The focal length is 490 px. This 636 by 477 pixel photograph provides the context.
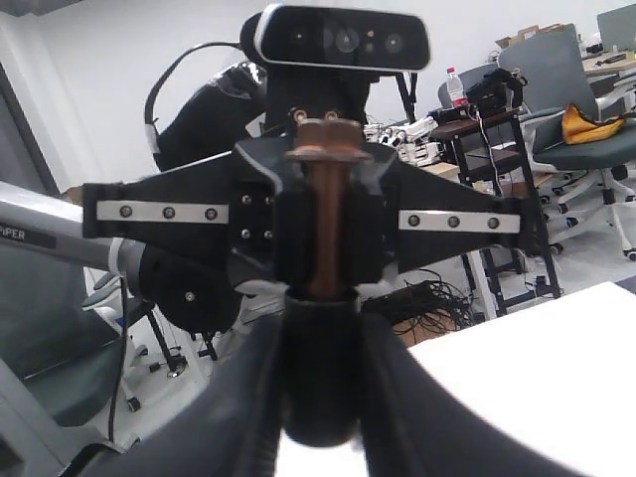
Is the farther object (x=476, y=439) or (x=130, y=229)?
(x=130, y=229)

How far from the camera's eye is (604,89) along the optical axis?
2769 millimetres

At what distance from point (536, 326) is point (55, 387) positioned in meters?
1.707

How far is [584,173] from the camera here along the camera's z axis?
282.1cm

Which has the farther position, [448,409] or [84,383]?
[84,383]

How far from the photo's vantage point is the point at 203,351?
2.785 meters

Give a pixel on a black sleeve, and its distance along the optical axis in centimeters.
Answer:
(319, 370), 10.5 centimeters

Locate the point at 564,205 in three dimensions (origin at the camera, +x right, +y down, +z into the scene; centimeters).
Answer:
(149.3, -6.7, 297.9)

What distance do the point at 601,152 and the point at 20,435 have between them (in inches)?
92.58

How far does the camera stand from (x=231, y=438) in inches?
2.69

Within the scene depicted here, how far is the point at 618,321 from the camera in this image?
0.630 m

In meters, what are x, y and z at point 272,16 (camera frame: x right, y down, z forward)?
(-0.018, -0.080, 0.198)

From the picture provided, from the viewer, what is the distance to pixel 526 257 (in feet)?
8.002

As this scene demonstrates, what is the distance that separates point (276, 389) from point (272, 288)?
6.6 centimetres

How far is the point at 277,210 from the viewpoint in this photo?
0.355ft

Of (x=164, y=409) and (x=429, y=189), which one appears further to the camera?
(x=164, y=409)

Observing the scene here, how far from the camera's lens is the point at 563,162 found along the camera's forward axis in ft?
7.600

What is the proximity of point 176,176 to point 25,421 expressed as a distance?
0.296 metres
